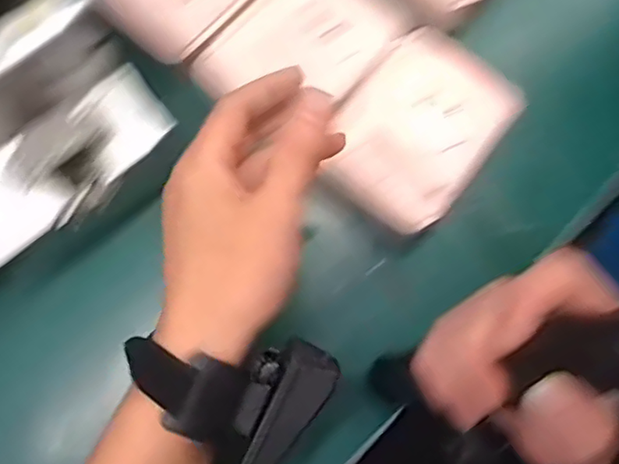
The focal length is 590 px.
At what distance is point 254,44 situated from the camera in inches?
16.34

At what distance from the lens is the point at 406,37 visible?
421 millimetres

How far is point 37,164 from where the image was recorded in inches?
13.35

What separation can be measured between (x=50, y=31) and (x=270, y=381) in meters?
0.21

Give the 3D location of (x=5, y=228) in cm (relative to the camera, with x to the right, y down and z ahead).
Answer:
(-17.7, -0.2, 33.7)

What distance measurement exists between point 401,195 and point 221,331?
19.2cm

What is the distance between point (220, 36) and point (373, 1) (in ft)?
0.37

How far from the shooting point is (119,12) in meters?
0.42

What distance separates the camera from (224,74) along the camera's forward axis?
0.41 metres

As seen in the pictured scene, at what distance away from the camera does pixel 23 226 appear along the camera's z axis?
0.34 meters

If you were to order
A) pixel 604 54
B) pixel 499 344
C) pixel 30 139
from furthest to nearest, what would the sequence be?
pixel 604 54 > pixel 30 139 > pixel 499 344

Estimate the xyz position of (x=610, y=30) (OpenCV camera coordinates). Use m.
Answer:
(0.328, -0.221, 0.647)

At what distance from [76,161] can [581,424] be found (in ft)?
0.97

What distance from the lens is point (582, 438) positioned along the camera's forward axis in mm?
231

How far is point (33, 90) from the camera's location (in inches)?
13.29

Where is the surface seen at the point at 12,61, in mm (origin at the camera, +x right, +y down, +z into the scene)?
(-155, -88, 299)

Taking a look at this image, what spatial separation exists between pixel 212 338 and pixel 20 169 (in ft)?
0.56

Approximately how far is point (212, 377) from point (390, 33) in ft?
0.92

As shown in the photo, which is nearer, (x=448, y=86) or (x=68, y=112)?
(x=68, y=112)

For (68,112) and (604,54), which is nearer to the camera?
(68,112)

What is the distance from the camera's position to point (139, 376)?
264 mm

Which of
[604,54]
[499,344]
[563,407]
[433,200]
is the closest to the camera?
[563,407]
